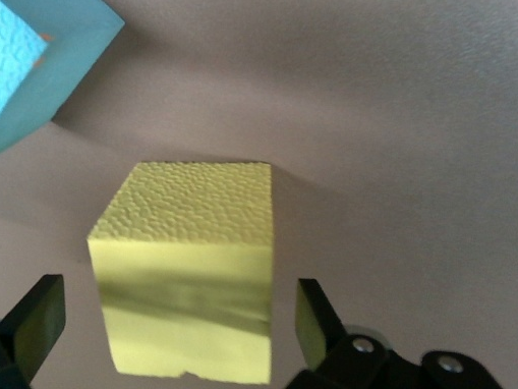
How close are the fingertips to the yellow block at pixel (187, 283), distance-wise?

approx 4.1 centimeters

